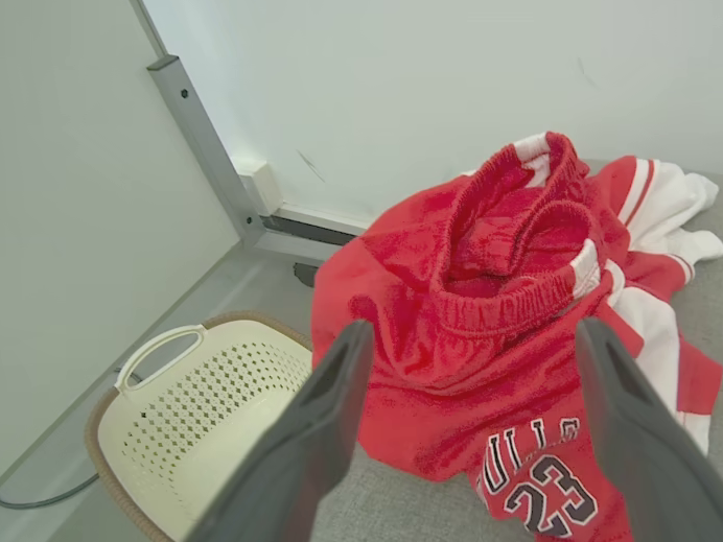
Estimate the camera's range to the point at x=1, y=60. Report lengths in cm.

Looks like 68.0 centimeters.

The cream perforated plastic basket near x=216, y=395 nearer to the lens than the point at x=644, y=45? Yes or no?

no

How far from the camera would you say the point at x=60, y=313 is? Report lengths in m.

Estimated at 0.784 meters.

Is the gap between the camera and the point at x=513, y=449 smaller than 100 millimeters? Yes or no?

no

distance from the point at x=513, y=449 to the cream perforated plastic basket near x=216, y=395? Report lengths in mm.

About 623 millimeters apart.

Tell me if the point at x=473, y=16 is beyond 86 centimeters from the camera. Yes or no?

no

